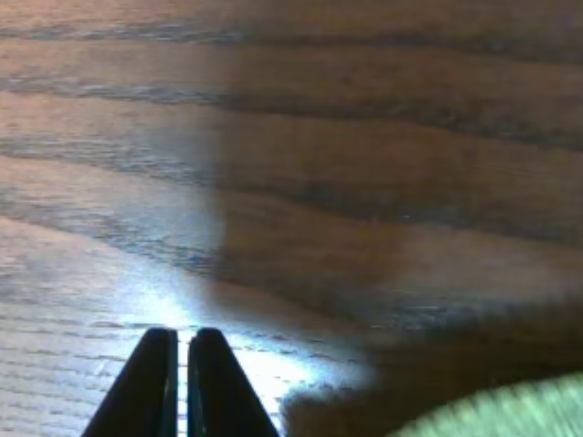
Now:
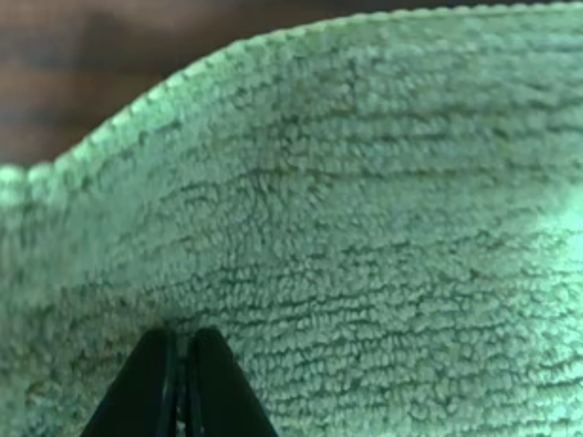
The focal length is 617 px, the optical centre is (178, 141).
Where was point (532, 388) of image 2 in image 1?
out of view
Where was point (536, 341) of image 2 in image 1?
out of view
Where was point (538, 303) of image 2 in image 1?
out of view
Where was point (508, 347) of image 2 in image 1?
out of view
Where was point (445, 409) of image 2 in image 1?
out of view
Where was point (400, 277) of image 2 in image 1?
out of view
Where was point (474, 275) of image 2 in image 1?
out of view
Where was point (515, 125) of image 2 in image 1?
out of view
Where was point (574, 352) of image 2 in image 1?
out of view
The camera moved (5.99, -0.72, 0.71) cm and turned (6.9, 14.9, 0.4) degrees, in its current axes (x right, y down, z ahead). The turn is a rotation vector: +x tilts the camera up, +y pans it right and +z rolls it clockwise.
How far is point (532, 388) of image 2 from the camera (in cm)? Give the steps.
In image 1: out of view, so can't triangulate
Depth ≈ 9.1 cm
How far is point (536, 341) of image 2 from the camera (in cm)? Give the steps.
In image 1: out of view, so can't triangulate
Depth ≈ 9.1 cm
